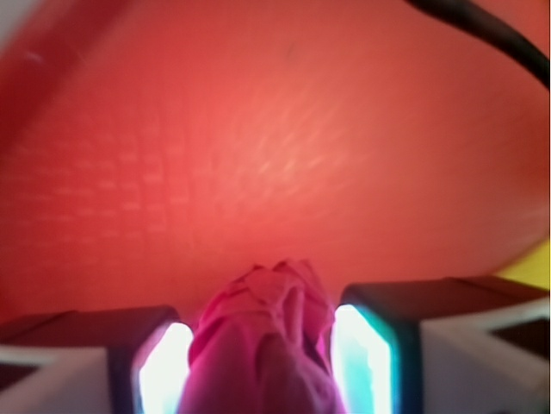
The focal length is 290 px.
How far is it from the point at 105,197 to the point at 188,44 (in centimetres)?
6.5

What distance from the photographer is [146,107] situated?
0.103 m

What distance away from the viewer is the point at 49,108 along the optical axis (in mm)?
99

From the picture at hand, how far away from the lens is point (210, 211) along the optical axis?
108mm

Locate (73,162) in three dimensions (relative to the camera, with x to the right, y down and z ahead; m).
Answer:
(-0.071, -0.018, 0.104)

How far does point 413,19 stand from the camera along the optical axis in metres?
0.101

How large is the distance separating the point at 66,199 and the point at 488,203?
0.160m

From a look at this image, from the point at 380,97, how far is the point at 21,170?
13.8cm

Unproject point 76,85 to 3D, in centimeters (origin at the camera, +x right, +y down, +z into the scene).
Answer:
(-6.8, -4.6, 9.9)

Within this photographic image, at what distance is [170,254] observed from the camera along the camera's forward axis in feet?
0.354

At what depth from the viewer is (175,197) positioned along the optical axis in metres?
0.108

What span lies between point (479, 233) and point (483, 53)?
70mm

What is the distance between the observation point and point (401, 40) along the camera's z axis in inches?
3.99

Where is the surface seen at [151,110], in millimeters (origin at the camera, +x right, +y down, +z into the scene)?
(-41, -37, 103)

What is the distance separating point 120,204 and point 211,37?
0.231 ft

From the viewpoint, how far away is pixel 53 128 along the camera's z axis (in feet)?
0.330

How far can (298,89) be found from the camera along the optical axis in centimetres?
10.4
